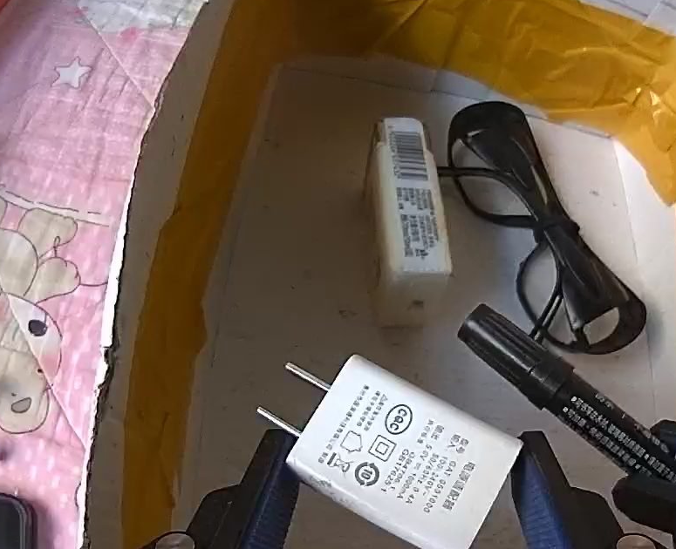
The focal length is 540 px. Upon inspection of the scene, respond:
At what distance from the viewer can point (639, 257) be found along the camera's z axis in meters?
0.27

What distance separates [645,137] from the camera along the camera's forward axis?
274mm

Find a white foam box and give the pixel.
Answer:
[165,147]

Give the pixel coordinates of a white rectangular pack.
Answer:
(409, 215)

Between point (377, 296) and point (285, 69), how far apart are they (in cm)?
14.5

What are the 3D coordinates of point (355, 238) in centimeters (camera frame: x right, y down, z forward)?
(0.8, -1.7, 25.3)

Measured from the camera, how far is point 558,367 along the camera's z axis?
0.14m

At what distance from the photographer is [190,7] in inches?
12.58

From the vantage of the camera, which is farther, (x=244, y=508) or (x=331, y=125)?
(x=331, y=125)

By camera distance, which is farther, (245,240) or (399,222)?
(245,240)

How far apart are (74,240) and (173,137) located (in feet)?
0.40

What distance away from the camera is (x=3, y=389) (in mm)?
203

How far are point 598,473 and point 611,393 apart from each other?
1.61 inches

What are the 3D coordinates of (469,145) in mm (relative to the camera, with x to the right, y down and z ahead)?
(66, -67, 265)

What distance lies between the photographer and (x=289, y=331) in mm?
229

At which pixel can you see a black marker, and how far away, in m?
(549, 382), 0.135 m

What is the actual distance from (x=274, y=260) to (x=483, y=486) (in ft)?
0.54

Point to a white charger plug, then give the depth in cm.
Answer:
(385, 423), 10.5 cm

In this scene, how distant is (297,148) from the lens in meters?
0.27

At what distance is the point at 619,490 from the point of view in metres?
0.12

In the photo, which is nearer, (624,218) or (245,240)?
(245,240)
